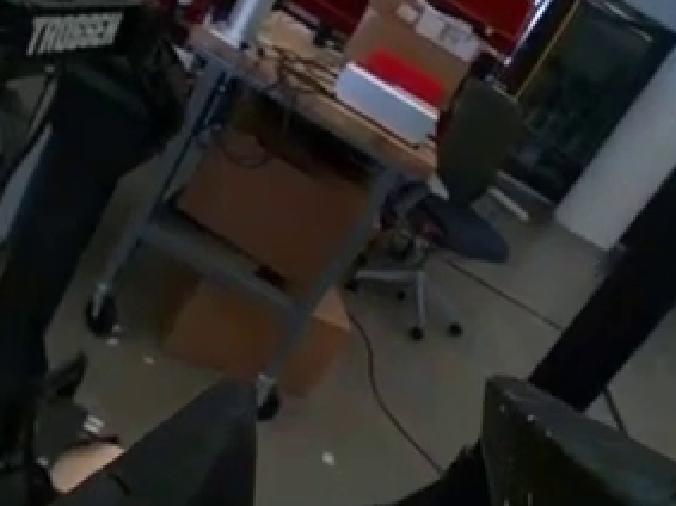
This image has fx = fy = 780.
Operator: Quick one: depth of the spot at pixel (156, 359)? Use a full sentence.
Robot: The distance from the camera to the spot at pixel (156, 359) comes out to 2.41 m.
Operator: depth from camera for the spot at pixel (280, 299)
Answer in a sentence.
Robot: The spot at pixel (280, 299) is at a depth of 2.38 m.
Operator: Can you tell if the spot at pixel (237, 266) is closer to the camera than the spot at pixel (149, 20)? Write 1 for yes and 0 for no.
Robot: 0
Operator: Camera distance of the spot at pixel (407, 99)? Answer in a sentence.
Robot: The spot at pixel (407, 99) is at a depth of 2.16 m.
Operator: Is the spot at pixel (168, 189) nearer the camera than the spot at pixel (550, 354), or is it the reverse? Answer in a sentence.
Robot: Out of the spot at pixel (168, 189) and the spot at pixel (550, 354), closest to the camera is the spot at pixel (550, 354).
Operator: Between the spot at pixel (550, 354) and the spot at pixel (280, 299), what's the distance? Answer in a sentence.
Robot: The distance separating the spot at pixel (550, 354) and the spot at pixel (280, 299) is roughly 1.86 m.
